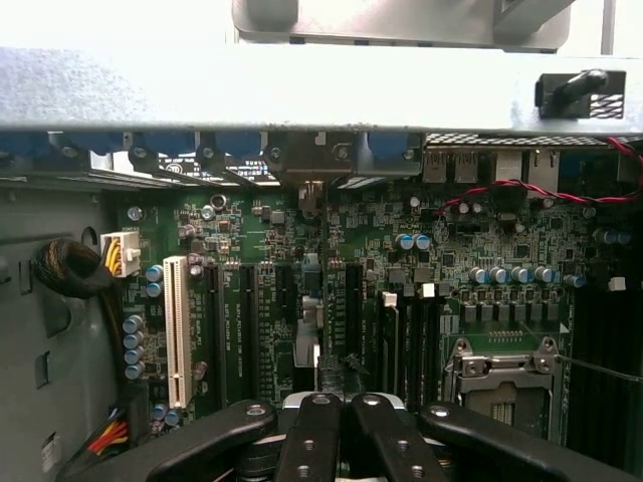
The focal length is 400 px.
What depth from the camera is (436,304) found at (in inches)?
9.20

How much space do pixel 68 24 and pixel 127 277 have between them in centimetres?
15.2

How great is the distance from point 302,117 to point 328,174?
43 millimetres

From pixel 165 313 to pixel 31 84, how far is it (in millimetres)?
174

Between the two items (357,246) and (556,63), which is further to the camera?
(357,246)

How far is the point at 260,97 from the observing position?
0.260 feet

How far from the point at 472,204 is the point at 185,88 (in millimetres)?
187

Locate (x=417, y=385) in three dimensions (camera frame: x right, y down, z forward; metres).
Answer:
(0.059, 0.085, 0.241)

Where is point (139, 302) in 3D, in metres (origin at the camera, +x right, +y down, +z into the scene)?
(-0.106, 0.033, 0.230)

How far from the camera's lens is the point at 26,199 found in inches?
6.37

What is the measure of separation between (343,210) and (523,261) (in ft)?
0.38

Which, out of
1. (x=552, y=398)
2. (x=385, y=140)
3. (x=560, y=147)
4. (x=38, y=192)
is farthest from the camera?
(x=552, y=398)

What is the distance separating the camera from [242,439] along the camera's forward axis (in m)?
0.09

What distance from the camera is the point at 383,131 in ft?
0.27

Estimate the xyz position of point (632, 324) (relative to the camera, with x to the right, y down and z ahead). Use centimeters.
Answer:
(19.6, 5.0, 24.5)

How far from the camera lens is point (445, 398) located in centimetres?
24.3

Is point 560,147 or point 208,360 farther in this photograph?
point 208,360

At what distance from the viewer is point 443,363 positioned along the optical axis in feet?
0.80

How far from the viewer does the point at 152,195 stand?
0.23 metres

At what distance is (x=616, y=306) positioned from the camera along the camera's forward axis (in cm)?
24.3

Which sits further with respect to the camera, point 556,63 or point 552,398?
point 552,398

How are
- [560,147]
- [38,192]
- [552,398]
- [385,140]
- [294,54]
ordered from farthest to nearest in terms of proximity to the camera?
1. [552,398]
2. [560,147]
3. [38,192]
4. [385,140]
5. [294,54]

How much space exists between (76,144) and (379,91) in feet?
0.28
